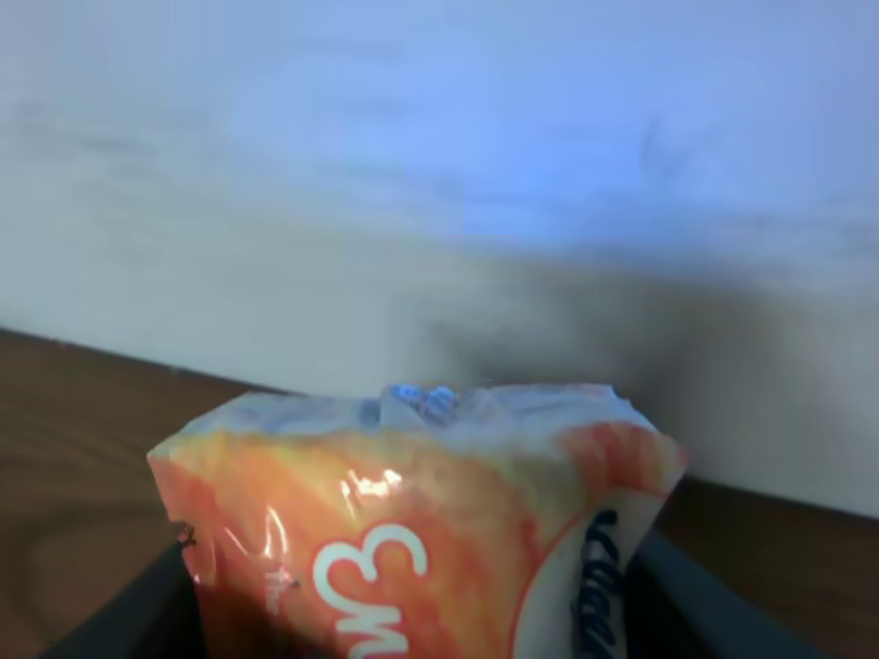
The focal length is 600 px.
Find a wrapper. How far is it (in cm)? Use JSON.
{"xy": [414, 522], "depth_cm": 5.9}
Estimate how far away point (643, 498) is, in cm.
6.6
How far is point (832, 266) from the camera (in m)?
0.151
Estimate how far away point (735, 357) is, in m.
0.185
